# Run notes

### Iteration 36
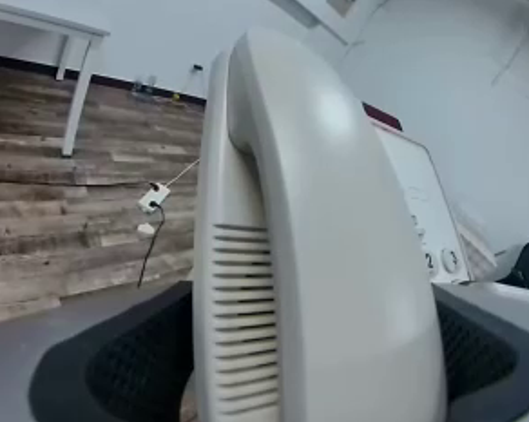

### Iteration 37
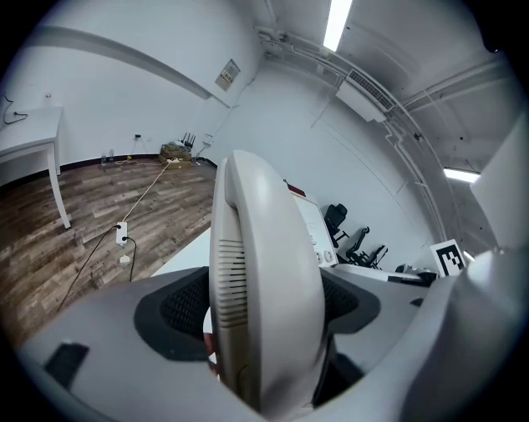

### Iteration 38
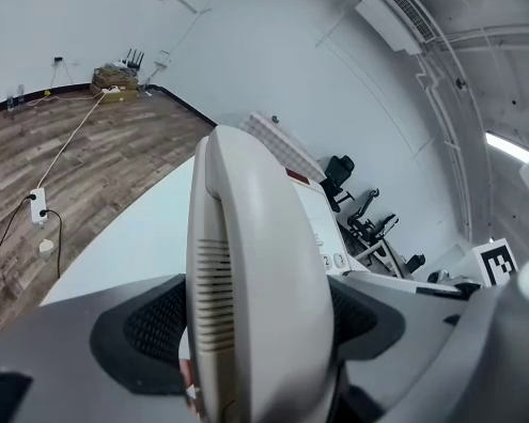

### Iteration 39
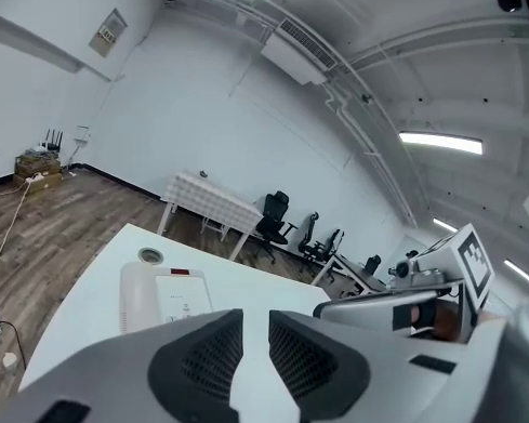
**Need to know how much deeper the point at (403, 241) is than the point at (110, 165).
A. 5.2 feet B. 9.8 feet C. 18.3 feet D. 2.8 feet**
B

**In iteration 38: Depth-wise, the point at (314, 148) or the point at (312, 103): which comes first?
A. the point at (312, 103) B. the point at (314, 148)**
A

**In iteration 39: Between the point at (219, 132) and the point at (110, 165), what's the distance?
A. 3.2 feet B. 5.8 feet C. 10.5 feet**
B

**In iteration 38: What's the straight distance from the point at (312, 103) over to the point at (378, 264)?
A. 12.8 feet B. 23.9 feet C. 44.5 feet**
A

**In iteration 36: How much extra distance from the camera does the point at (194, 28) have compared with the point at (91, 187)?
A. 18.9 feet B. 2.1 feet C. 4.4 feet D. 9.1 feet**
B

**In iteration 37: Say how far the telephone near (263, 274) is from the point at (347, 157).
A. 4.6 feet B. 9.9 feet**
B

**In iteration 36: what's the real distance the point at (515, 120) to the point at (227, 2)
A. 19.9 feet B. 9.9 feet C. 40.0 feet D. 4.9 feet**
B

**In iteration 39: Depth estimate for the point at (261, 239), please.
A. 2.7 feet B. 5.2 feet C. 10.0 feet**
C

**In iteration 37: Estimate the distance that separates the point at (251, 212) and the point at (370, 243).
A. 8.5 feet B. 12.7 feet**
B

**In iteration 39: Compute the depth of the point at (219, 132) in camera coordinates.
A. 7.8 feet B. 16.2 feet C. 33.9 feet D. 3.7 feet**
A

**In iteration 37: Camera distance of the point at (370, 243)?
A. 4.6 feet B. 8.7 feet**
B

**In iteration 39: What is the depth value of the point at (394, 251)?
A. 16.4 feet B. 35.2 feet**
A

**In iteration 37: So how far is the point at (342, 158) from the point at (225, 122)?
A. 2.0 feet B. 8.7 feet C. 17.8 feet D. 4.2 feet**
B

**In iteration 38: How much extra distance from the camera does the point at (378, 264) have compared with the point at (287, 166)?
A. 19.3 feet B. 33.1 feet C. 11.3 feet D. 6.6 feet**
D

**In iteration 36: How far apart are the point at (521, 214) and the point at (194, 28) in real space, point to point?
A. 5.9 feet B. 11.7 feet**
B

